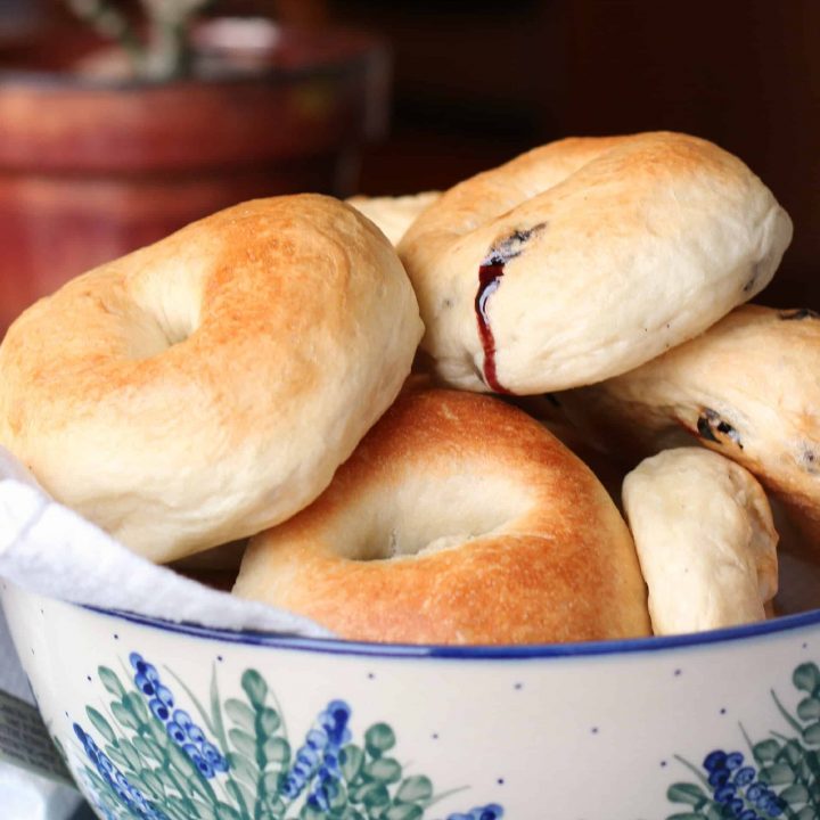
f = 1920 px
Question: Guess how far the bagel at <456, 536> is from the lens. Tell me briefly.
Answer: About 50 centimeters from the camera.

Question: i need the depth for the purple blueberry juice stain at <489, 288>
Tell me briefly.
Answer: 51 centimeters.

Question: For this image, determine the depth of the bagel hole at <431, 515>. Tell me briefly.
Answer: 50 centimeters or so.

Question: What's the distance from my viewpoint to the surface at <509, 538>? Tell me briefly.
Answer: Roughly 47 centimeters from the viewpoint.

